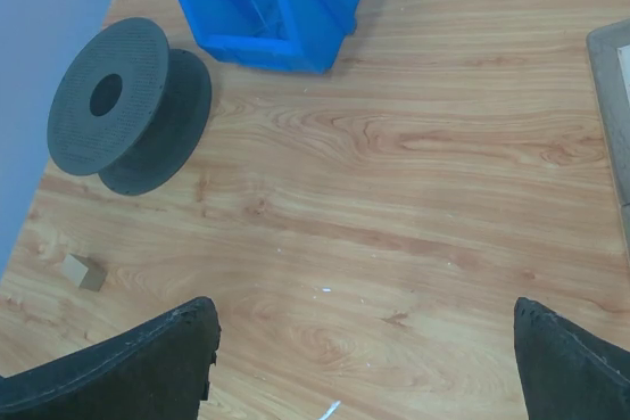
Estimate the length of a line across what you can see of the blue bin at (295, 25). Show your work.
Real size ≈ 17.3 cm
Opposite edges: (190, 26), (354, 26)
Apparent size = 354 − 190 = 164 px
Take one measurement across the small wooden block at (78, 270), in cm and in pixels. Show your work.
Real size ≈ 5.4 cm
Opposite edges: (62, 262), (102, 282)
Apparent size = √((102 − 62)² + (282 − 262)²) = 45 px
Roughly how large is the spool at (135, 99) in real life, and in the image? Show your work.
Real size ≈ 16.1 cm
Opposite edges: (91, 174), (168, 46)
Apparent size = √((168 − 91)² + (174 − 46)²) = 149 px
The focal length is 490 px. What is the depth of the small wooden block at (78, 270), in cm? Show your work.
Depth = focal length × real size / apparent size = 490 × 5.4 / 45 = 58.8 cm
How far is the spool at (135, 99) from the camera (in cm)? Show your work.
Depth = focal length × real size / apparent size = 490 × 16.1 / 149 = 52.9 cm
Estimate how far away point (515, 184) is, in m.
0.390
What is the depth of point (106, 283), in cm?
57.3
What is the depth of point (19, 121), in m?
0.679
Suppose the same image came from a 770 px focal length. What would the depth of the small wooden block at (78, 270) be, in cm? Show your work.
Depth = focal length × real size / apparent size = 770 × 5.4 / 45 = 92.4 cm
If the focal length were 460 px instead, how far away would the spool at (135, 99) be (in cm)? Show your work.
Depth = focal length × real size / apparent size = 460 × 16.1 / 149 = 49.7 cm
